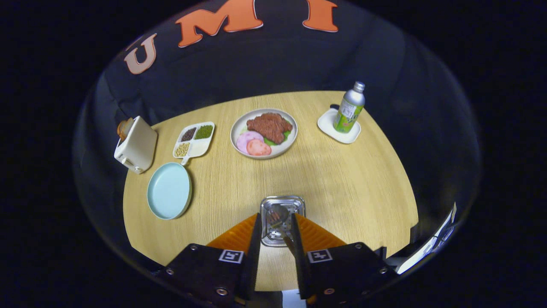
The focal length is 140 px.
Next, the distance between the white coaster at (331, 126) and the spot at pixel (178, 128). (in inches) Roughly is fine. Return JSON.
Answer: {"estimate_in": 25}
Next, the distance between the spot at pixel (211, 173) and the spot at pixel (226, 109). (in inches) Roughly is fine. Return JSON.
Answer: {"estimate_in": 13}
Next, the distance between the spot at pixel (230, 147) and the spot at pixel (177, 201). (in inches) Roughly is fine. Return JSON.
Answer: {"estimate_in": 10}
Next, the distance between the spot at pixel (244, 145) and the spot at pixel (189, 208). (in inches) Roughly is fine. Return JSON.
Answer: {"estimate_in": 11}
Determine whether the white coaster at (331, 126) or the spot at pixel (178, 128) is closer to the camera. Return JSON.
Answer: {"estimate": "white coaster at (331, 126)"}
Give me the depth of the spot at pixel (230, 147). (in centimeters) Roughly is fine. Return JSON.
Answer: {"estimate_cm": 42}
